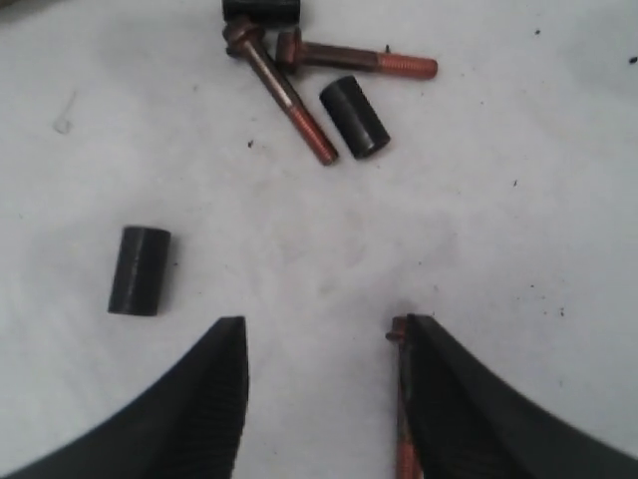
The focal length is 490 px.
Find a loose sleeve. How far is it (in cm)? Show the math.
Location: (140, 269)
Opposite edges: (132, 315), (149, 228)
Size in pixels = √((149 - 132)² + (315 - 228)²) = 89 px
True size ≈ 3.3 cm
Depth = focal length · true size / size in pixels = 490 · 3.3 / 89 = 18.2 cm
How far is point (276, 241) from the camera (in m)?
0.209
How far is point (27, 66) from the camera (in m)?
0.210
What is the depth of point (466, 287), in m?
0.215
